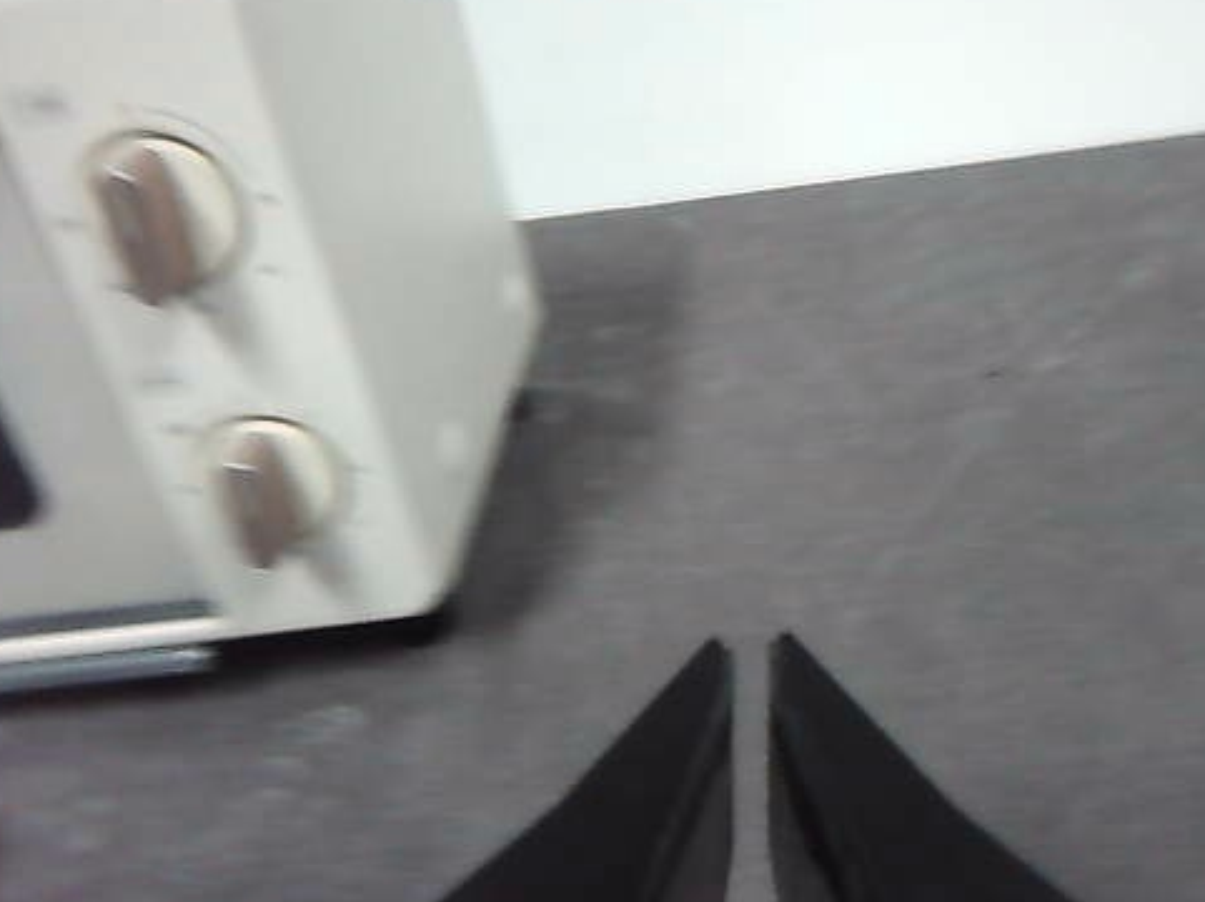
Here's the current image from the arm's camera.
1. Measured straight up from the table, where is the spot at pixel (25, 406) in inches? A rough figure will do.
4 inches
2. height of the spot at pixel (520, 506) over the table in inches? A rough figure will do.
0 inches
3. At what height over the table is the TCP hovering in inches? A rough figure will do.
5 inches
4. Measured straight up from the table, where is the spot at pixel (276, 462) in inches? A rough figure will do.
3 inches
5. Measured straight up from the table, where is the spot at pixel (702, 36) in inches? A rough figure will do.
4 inches
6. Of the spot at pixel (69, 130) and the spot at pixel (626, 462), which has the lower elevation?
the spot at pixel (626, 462)
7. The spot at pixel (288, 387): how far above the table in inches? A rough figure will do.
4 inches
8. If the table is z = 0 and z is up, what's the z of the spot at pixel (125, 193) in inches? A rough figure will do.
6 inches
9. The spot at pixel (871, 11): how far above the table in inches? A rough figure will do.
4 inches
